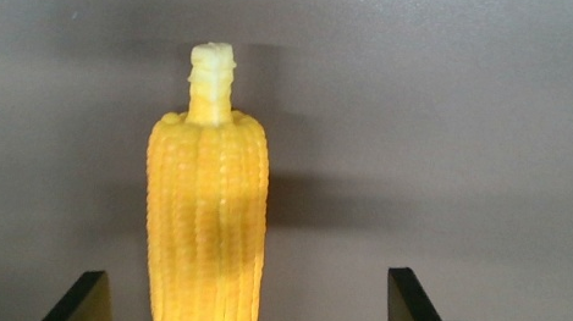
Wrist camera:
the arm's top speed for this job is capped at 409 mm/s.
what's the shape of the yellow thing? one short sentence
it's long and rounded with a narrow stub at the top.
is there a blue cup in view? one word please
no
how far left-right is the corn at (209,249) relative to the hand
Left by 17 mm
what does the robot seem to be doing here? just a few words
reaching to pick up the corn
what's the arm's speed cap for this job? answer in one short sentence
the arm's speed is capped at 409 mm/s.
